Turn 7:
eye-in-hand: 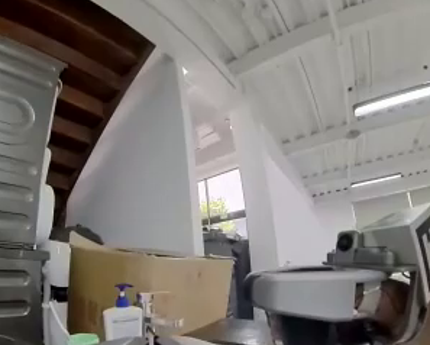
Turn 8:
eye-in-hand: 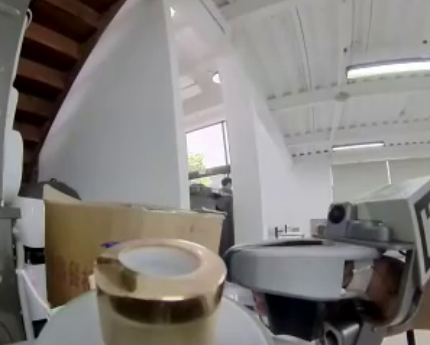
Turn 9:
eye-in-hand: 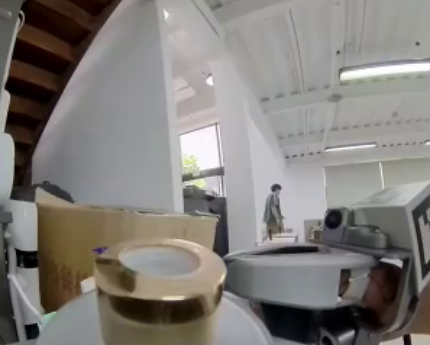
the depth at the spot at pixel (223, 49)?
2.15 m
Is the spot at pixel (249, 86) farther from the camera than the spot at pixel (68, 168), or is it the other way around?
the spot at pixel (249, 86)
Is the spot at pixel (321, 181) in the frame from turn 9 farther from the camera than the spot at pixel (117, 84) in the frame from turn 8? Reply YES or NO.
YES
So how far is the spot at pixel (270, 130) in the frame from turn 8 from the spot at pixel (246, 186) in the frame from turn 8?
2.60 m
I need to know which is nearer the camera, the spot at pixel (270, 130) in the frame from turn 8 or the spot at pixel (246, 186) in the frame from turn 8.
the spot at pixel (246, 186) in the frame from turn 8
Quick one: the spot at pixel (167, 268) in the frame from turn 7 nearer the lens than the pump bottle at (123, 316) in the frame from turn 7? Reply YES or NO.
NO
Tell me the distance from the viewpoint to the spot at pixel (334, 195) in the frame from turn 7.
5.88 m
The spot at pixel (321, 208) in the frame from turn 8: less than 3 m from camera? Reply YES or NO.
NO
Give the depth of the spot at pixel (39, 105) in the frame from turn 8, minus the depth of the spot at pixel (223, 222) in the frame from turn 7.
-2.82 m
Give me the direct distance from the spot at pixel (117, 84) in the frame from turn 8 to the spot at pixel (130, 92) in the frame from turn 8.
0.18 m
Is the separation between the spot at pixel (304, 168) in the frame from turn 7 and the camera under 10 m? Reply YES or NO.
YES
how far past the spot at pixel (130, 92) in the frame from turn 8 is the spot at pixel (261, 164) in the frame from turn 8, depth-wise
0.53 m
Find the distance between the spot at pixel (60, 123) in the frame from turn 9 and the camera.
1.71 m
